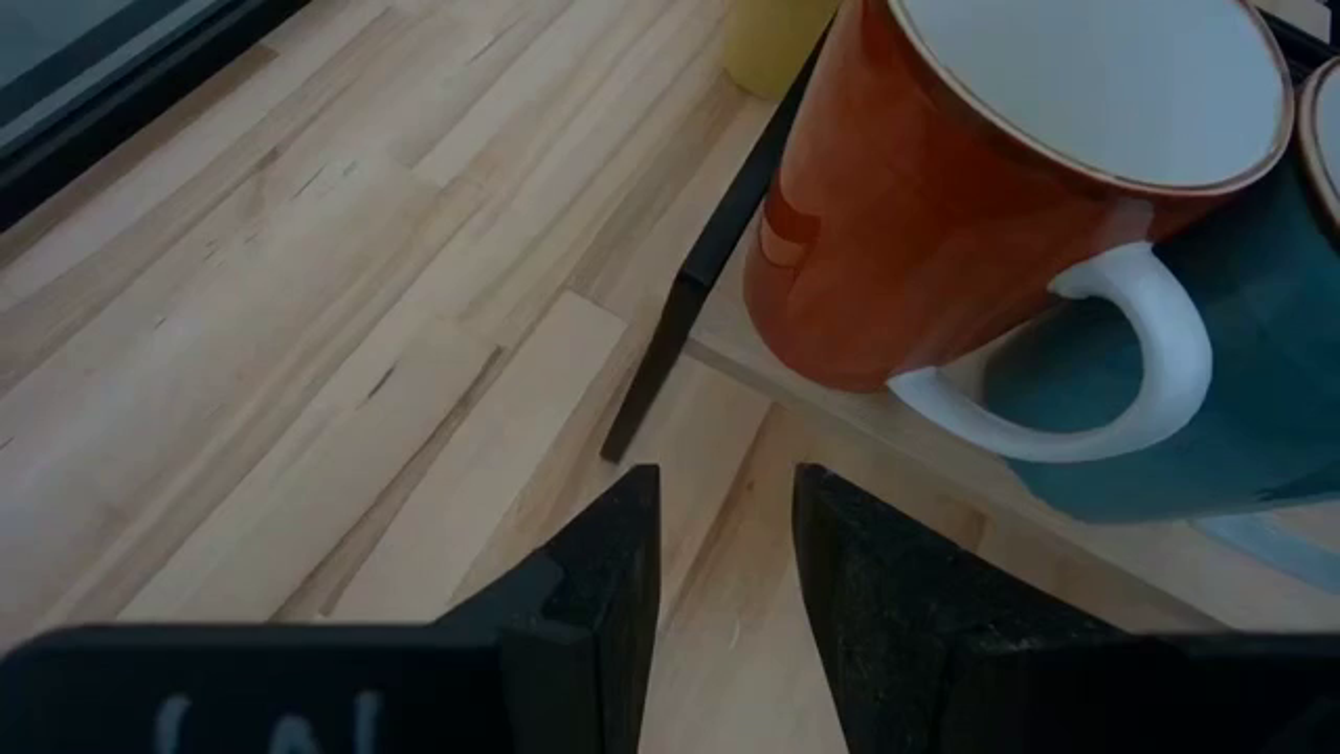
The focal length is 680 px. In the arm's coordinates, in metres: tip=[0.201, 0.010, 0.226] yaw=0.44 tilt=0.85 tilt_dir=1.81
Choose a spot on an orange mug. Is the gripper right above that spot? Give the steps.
Orange mug: pixel (985, 191)
Spot straight below the gripper: (587, 654)
Gap right in the picture ~ 0.044 m
Gap up in the picture ~ 0.057 m
Picture right, in the arm's axes = (cos(yaw), sin(yaw)) = (cos(0.44), sin(0.44)) = (0.905, 0.426)
Picture up, in the arm's axes = (-sin(yaw), cos(yaw)) = (-0.426, 0.905)
Move = gap right * picture right + gap up * picture up = 0.044 * (0.905, 0.426) + 0.057 * (-0.426, 0.905) = (0.016, 0.070) m
Target = tip + move = (0.201, 0.010) + (0.016, 0.070) = (0.217, 0.080) m
Length of the move = sqrt(0.016**2 + 0.070**2) = 0.072 m
Lined up (within 0.02 m)? 0.072 >= 0.02, so no
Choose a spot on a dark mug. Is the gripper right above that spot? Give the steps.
Dark mug: pixel (1236, 398)
Spot straight below the gripper: (587, 654)
Gap right in the picture ~ 0.109 m
Gap up in the picture ~ 0.028 m
Picture right, in the arm's axes = (cos(yaw), sin(yaw)) = (cos(0.44), sin(0.44)) = (0.905, 0.426)
Picture up, in the arm's axes = (-sin(yaw), cos(yaw)) = (-0.426, 0.905)
Move = gap right * picture right + gap up * picture up = 0.109 * (0.905, 0.426) + 0.028 * (-0.426, 0.905) = (0.087, 0.072) m
Target = tip + move = (0.201, 0.010) + (0.087, 0.072) = (0.288, 0.082) m
Length of the move = sqrt(0.087**2 + 0.072**2) = 0.113 m
Lined up (within 0.02 m)? 0.113 >= 0.02, so no
